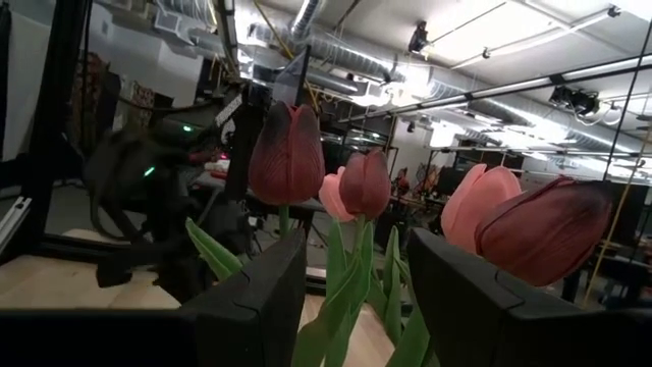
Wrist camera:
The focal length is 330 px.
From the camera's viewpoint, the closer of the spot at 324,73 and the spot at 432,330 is the spot at 432,330.
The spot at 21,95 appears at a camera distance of 282 cm.
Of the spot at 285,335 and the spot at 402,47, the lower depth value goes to the spot at 285,335.
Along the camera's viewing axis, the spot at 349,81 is 544 cm out.
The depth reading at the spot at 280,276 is 7 cm.
